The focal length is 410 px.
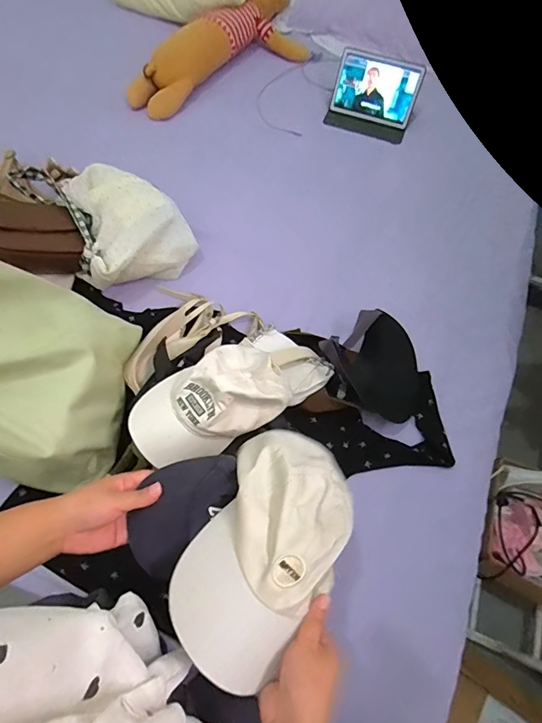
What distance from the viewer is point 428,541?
746 mm

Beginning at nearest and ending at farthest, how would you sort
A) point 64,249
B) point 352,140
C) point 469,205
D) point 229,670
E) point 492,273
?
point 229,670
point 64,249
point 492,273
point 469,205
point 352,140

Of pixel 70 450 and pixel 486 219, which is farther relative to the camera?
pixel 486 219

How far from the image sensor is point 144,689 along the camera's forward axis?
298 mm

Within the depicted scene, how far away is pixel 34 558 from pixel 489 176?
1304mm

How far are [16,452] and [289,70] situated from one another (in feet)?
4.395

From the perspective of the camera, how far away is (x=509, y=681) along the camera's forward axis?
91.5 centimetres

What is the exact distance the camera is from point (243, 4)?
50.65 inches

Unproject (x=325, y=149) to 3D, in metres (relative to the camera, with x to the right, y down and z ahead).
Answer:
(0.161, -0.621, 1.217)

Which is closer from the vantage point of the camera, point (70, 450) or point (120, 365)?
point (70, 450)

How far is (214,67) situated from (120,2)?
503 mm

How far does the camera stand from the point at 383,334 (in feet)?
2.870

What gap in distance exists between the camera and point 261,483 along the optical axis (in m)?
0.431

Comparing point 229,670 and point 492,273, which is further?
point 492,273

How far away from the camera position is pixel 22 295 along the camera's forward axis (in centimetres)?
67.7

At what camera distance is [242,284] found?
3.325ft

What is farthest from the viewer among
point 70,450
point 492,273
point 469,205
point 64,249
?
point 469,205

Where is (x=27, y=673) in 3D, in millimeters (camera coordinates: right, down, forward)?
(-140, 180, 238)

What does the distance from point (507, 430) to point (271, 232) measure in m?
1.084

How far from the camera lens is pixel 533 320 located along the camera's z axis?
57.25 inches

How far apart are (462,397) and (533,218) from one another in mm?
559

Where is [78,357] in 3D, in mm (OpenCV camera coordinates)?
(-318, -6, 683)

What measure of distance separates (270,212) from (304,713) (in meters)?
0.995
